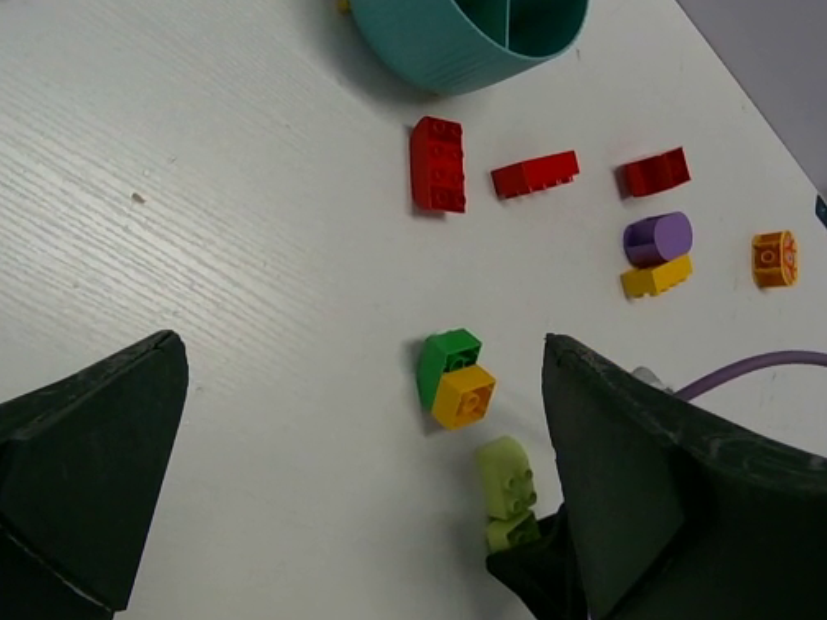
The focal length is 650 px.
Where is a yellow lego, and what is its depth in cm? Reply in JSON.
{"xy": [650, 281], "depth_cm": 54.7}
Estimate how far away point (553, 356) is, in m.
0.138
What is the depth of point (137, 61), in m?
0.339
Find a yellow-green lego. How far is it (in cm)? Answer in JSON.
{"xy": [504, 466], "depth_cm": 43.8}
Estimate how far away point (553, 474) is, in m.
0.494
